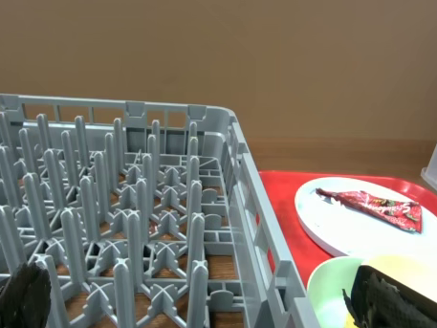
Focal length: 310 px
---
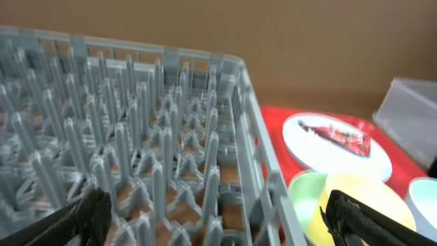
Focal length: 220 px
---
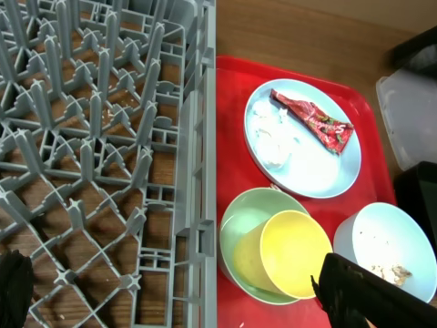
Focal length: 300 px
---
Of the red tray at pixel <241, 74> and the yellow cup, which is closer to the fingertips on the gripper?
the yellow cup
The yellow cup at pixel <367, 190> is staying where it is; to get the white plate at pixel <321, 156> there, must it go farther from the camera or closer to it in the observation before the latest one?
closer
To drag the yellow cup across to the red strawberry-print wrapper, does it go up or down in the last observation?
up
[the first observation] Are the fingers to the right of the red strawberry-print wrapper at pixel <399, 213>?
no
